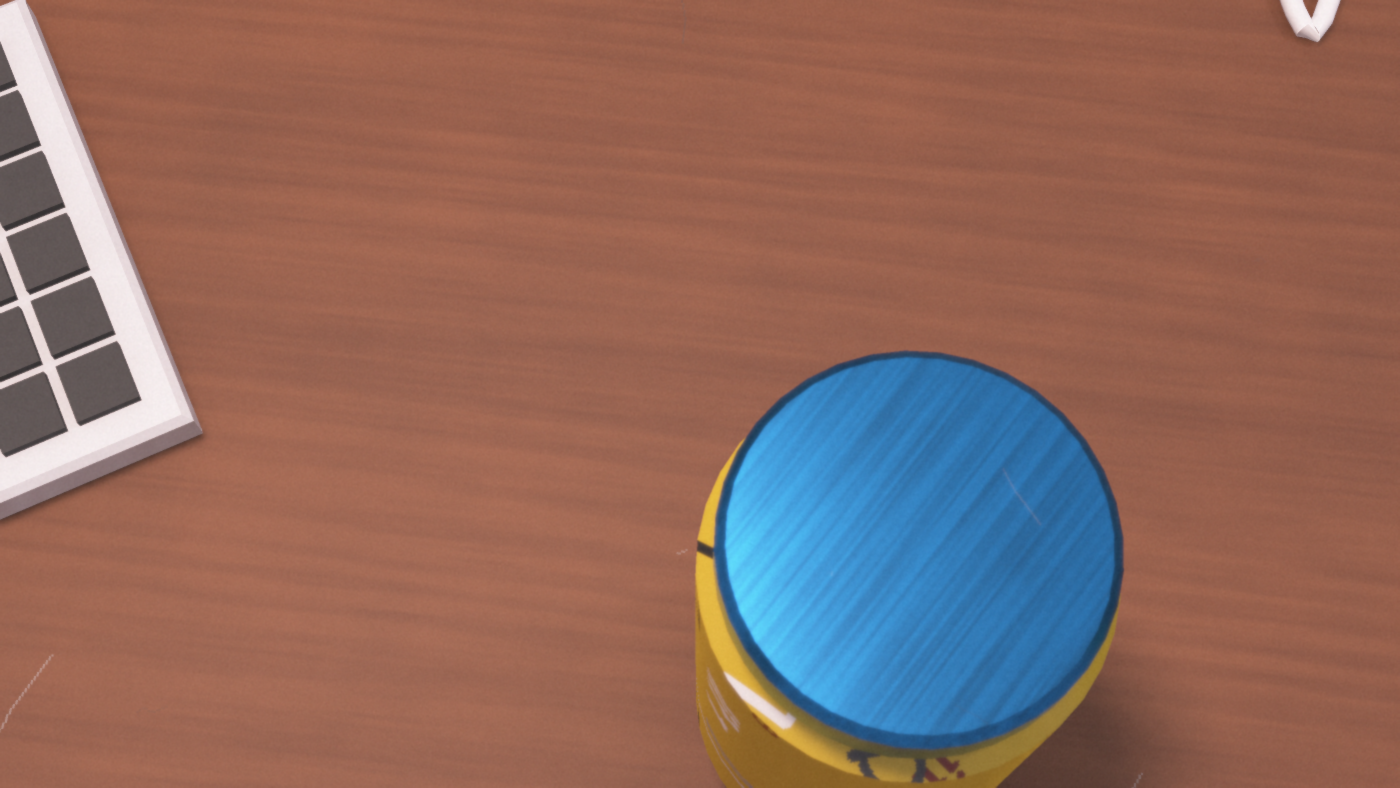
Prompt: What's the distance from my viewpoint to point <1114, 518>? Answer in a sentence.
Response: From where the picture was taken, point <1114, 518> is about 342 mm away.

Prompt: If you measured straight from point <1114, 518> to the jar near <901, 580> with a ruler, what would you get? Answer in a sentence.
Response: The actual distance between point <1114, 518> and the jar near <901, 580> is close to 38 mm.

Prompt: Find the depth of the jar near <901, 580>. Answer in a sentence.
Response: Measured from the camera, the jar near <901, 580> is 337 mm away.

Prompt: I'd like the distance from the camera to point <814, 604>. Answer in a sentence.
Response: The camera sees point <814, 604> at a depth of 336 mm.

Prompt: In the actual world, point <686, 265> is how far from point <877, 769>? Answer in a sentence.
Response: As the crow flies, point <686, 265> to point <877, 769> is 202 mm.

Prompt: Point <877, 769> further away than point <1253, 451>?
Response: nope

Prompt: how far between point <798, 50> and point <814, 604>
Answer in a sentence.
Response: The estimated distance from point <814, 604> to point <798, 50> is 240 mm.

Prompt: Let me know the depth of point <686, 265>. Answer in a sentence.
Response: Point <686, 265> lies at roughly 518 mm from the camera.

